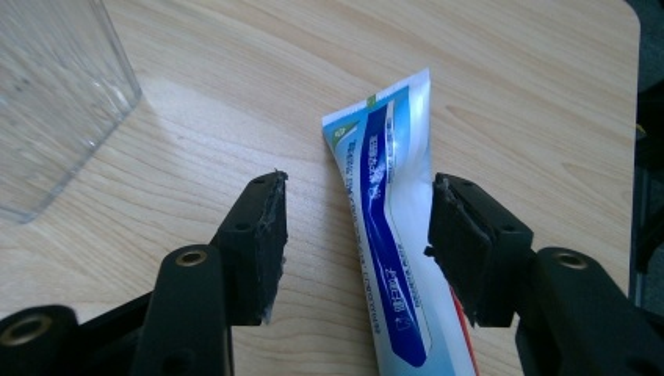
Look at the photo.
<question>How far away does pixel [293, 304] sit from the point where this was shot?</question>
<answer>Pixel [293, 304] sits about 5.8 inches away.</answer>
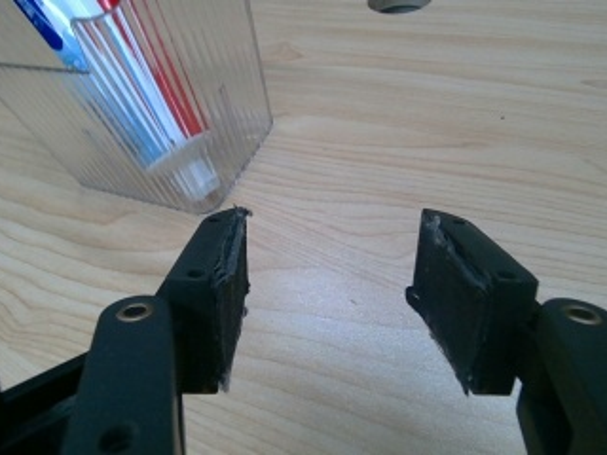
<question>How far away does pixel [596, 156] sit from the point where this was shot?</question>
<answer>Pixel [596, 156] sits about 7.6 inches away.</answer>
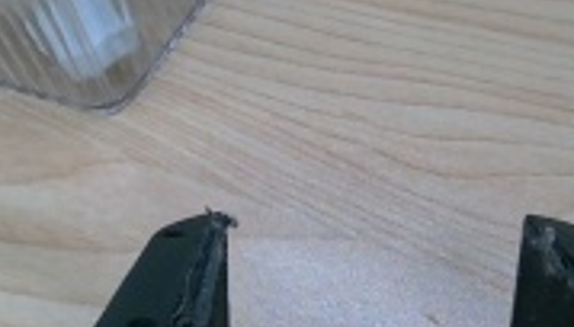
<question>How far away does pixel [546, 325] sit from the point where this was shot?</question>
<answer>Pixel [546, 325] sits about 3.5 inches away.</answer>
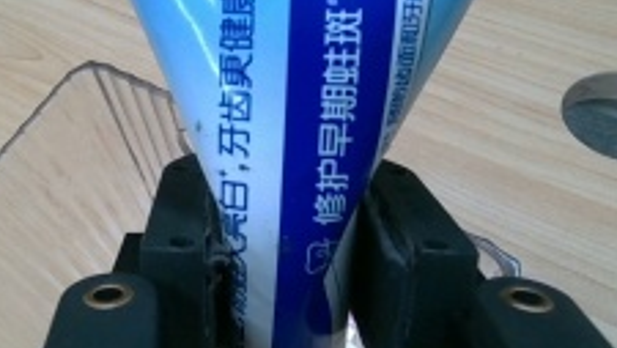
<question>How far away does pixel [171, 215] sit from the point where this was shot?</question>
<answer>Pixel [171, 215] sits about 3.2 inches away.</answer>
